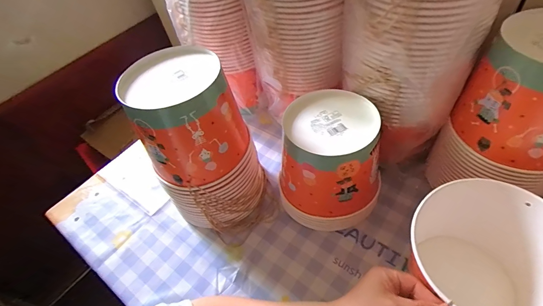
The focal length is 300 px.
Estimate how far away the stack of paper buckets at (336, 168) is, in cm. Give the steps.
Opposite edges: (330, 89), (330, 230)
Real size ≈ 22.2 cm
Apparent size = 230 − 89 = 141 px
Depth = focal length × real size / apparent size = 300 × 22.2 / 141 = 47.2 cm
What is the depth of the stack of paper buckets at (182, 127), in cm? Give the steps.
Opposite edges: (154, 52), (242, 221)
Real size ≈ 29.6 cm
Apparent size = √((242 − 154)² + (221 − 52)²) = 191 px
Depth = focal length × real size / apparent size = 300 × 29.6 / 191 = 46.5 cm
